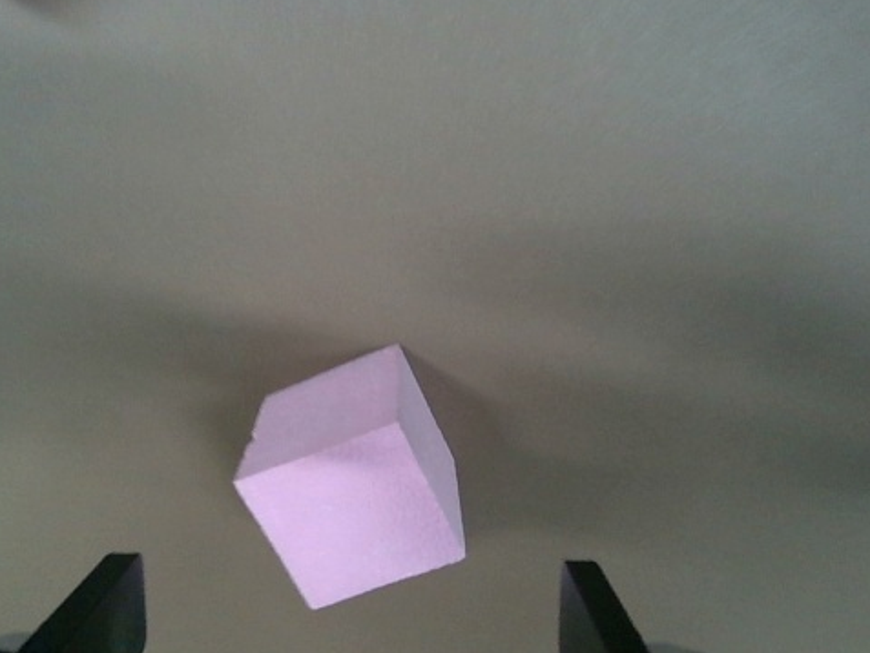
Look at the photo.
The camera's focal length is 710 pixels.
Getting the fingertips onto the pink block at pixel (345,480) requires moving 0.3 in to the left, 0.3 in up and 2.7 in forward.
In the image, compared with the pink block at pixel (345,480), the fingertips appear lower.
